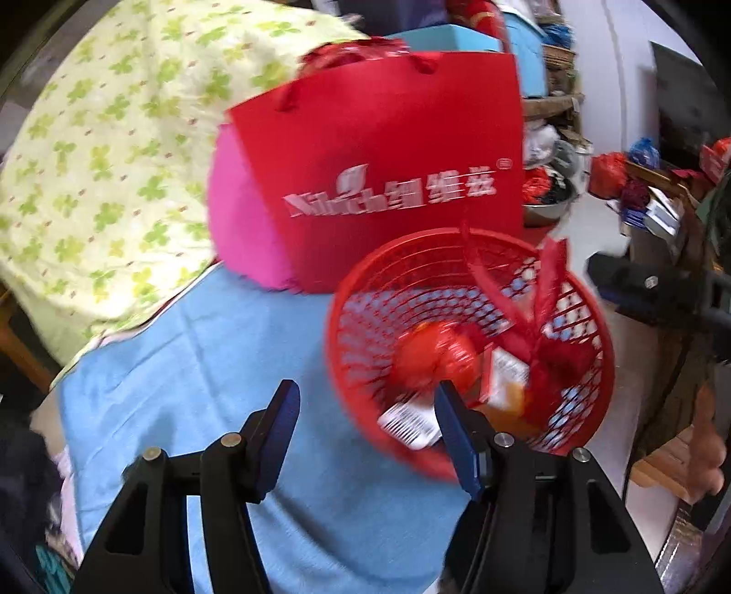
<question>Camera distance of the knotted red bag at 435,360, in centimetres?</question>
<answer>19.0 cm</answer>
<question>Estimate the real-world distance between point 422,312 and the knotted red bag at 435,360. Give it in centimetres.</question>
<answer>13.9 cm</answer>
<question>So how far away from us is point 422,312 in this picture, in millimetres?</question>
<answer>324 mm</answer>
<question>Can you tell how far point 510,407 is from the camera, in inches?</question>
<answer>6.8 in</answer>
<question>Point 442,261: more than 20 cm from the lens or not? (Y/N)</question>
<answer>Y</answer>
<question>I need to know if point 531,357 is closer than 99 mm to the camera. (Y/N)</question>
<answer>N</answer>
